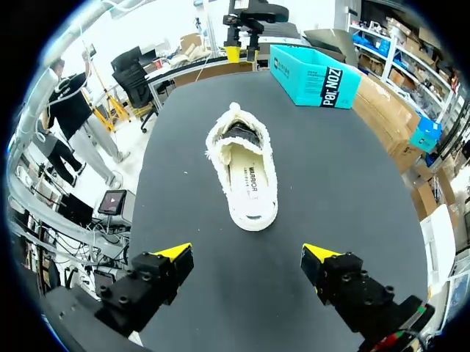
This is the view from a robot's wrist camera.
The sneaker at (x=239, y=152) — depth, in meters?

0.273 meters

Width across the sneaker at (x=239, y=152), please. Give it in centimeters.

8.2 centimeters

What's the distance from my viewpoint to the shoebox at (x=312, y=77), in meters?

0.313 meters

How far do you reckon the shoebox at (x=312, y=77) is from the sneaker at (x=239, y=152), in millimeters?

310 millimeters

